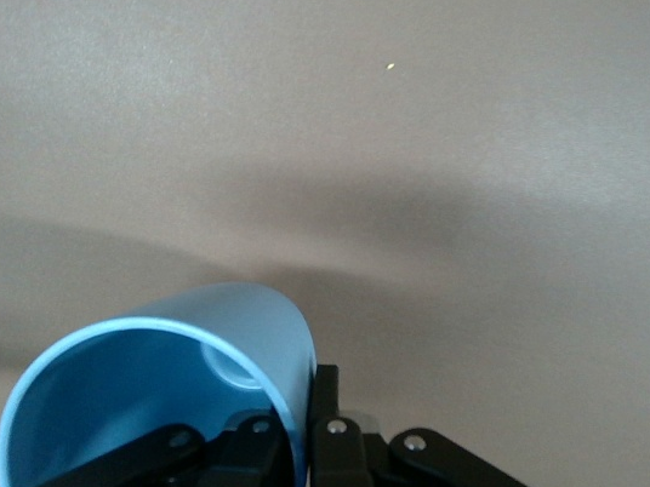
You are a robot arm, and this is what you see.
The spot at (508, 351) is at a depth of 27.3 cm.
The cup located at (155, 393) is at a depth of 18.4 cm.
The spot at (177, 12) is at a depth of 21.5 cm.
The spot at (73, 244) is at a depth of 23.4 cm.
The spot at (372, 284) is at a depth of 25.5 cm.
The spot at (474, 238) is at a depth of 25.5 cm.
